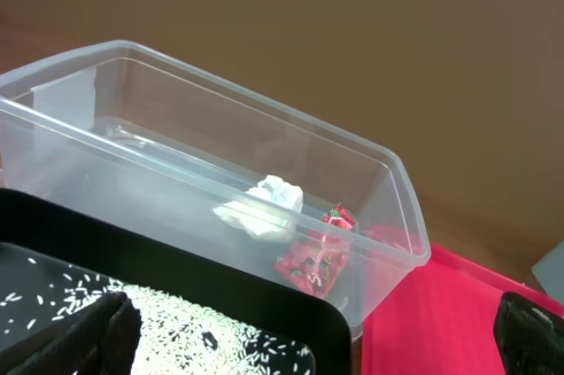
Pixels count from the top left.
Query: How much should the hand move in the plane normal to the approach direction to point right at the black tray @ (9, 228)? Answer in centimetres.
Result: 21.2 cm to the left; 7.0 cm down.
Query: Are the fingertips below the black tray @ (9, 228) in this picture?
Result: Yes.
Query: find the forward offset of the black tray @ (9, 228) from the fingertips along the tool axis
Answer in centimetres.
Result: 14.2 cm.
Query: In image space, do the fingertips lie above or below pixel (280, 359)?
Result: Above.
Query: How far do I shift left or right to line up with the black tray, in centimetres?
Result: 21.2 cm to the left.
